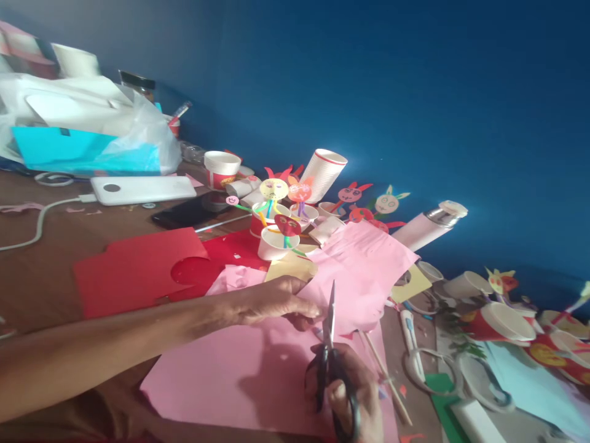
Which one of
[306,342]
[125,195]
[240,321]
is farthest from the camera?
[125,195]

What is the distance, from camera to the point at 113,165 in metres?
0.400

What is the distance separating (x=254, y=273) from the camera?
341 mm

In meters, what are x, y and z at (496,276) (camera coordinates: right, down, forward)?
(0.464, 0.168, 0.400)

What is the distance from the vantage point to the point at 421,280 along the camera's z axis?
0.394 m

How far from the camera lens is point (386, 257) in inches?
13.22

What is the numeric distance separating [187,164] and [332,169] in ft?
1.438

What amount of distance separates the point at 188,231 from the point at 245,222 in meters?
0.110

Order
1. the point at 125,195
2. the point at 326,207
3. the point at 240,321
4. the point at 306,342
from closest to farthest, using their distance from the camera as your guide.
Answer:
the point at 240,321, the point at 306,342, the point at 125,195, the point at 326,207

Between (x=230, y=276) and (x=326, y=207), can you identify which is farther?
(x=326, y=207)

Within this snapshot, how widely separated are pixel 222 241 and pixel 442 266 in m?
0.538

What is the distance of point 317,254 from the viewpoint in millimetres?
324

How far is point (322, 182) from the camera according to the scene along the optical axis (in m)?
0.422

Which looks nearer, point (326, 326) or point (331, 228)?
point (326, 326)

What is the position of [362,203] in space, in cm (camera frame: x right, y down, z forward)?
(16.8, -6.0, 46.1)

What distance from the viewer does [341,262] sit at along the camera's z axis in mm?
330

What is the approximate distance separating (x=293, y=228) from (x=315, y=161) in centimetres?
20.3

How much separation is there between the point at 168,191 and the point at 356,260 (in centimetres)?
40.9

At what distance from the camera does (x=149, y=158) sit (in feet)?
1.410

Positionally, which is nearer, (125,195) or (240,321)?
(240,321)

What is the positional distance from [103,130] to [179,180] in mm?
194

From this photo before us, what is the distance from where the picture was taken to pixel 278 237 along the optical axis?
0.393 metres

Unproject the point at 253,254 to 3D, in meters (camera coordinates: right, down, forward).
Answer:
(-0.077, 0.084, 0.376)
